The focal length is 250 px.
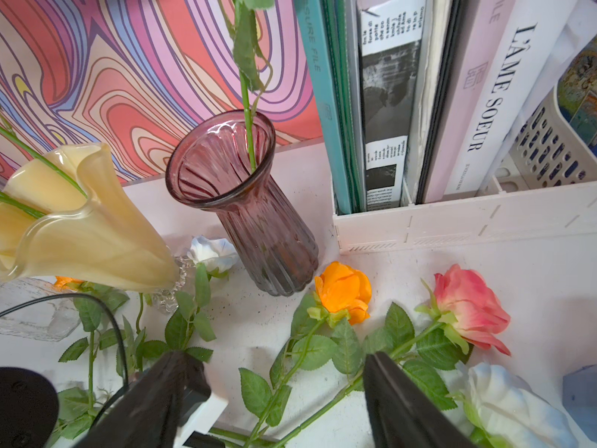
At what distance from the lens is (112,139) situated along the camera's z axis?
0.52 meters

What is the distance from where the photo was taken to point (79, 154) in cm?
24.3

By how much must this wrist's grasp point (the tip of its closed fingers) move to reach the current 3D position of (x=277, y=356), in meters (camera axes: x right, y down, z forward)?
(-0.021, 0.105, 0.220)

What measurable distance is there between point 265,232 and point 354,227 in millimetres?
112

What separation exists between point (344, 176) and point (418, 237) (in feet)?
0.46

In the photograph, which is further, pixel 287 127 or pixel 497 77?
pixel 287 127

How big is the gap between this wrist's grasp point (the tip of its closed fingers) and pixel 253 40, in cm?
17.1

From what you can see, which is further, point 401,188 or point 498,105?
point 401,188

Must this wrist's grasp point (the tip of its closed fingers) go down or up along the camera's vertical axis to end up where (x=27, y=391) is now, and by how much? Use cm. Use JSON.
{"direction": "down", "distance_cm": 3.4}

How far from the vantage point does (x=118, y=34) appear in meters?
0.37

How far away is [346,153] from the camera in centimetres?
23.1

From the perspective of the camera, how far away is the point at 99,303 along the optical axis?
38.8cm

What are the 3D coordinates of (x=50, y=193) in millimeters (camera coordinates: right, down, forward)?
(-278, -31, 258)

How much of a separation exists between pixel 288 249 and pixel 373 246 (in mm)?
123

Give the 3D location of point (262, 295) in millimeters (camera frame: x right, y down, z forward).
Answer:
(-54, 98, 364)

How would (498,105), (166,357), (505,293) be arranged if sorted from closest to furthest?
(166,357)
(498,105)
(505,293)

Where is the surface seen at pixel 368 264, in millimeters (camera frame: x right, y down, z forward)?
(93, 52, 351)

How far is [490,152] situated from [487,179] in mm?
37

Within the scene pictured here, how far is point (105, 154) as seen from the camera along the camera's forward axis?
0.775 ft

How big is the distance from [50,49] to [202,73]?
9.79 inches

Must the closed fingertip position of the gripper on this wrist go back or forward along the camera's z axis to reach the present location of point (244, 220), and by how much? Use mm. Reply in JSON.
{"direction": "forward", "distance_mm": 135}

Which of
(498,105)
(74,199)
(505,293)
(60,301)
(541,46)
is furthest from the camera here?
(60,301)

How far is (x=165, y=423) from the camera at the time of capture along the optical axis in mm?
78

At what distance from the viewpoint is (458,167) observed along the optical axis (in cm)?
27.2

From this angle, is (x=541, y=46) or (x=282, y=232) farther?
(x=282, y=232)

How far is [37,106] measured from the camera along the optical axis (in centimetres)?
45.6

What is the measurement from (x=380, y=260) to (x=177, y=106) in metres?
0.45
